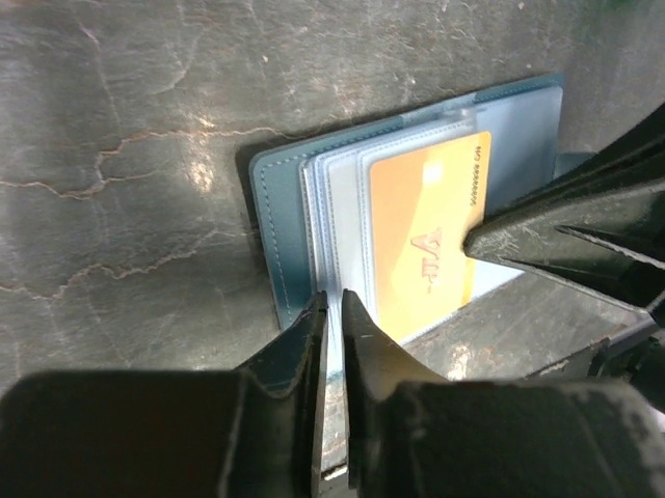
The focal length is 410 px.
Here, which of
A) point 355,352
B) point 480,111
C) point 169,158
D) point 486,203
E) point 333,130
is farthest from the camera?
point 486,203

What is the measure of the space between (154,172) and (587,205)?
15.2cm

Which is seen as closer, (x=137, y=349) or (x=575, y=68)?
(x=137, y=349)

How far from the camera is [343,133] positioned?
13.2 cm

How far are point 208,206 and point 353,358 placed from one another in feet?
0.212

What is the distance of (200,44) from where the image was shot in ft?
0.344

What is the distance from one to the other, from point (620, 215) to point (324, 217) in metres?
0.116

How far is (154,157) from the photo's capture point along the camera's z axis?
10.8 centimetres

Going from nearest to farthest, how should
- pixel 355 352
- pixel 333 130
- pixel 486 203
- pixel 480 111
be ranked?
pixel 355 352
pixel 333 130
pixel 480 111
pixel 486 203

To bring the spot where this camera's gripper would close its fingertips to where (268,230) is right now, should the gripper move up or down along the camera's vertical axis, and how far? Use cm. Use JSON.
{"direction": "up", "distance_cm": 2.6}

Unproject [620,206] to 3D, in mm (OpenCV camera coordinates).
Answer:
(108, -17, 154)

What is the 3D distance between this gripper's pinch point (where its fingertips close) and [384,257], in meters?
0.027

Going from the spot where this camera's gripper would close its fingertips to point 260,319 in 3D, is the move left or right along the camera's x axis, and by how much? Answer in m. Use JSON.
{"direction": "left", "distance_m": 0.026}

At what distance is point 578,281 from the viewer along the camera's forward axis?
0.571 feet

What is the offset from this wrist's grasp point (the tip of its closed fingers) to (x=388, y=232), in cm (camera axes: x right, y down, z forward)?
(2.0, -2.6, 0.3)

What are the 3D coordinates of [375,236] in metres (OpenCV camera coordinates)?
(0.013, -0.005, 0.149)

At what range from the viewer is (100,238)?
0.108 m

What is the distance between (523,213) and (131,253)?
0.144 m

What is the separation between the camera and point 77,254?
106 mm

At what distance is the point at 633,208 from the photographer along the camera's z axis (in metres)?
0.154

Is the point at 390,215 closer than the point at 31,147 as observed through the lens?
No

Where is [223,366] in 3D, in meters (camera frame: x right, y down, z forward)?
(-0.041, 0.041, 0.144)

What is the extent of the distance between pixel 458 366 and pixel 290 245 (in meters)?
0.152

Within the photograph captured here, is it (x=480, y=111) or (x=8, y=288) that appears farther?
(x=480, y=111)

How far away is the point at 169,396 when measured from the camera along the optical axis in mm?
32

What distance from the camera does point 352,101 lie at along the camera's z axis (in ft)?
0.447

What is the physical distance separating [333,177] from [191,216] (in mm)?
45
